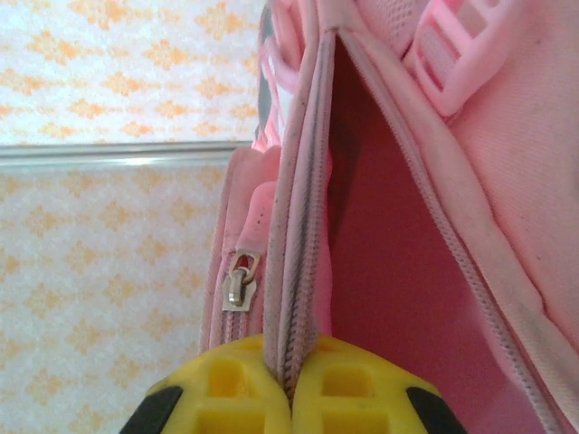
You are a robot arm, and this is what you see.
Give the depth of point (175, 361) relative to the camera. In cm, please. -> roughly 65.6 cm
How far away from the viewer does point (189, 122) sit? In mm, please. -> roughly 637 mm
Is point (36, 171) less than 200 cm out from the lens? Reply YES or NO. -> YES
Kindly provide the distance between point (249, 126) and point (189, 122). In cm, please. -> roughly 11.1 cm
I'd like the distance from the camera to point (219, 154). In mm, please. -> roughly 738 mm
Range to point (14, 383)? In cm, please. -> roughly 58.1 cm
